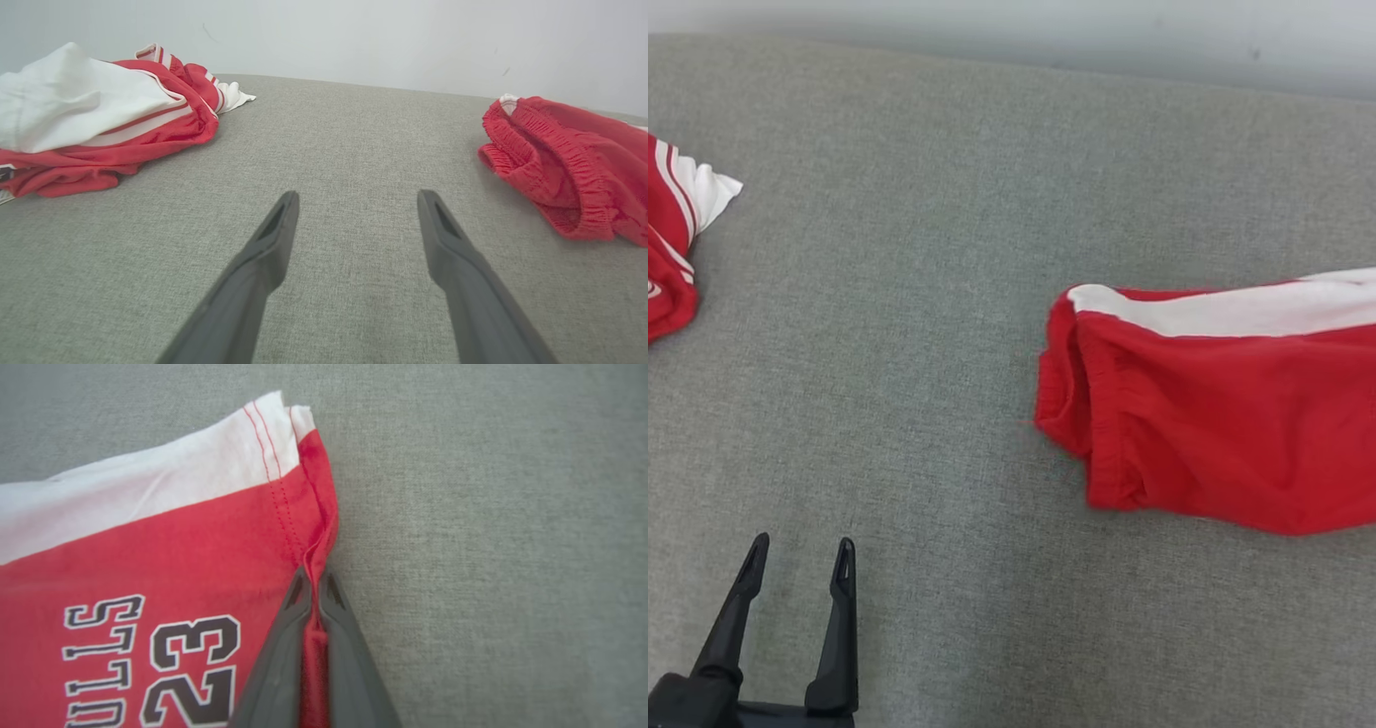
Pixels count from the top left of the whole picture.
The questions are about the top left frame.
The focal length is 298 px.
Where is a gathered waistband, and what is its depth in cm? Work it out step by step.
Location: (549, 159)
Endpoints: (488, 110), (610, 225)
Span in the image = sqrt((610 - 488)^2 + (225 - 110)^2) = 168 px
Real span: about 12.2 cm
Distance = focal length * real span / span in the image = 298 * 12.2 / 168 = 21.6 cm
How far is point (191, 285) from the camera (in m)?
0.178
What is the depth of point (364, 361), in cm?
15.6
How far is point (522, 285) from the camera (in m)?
0.188
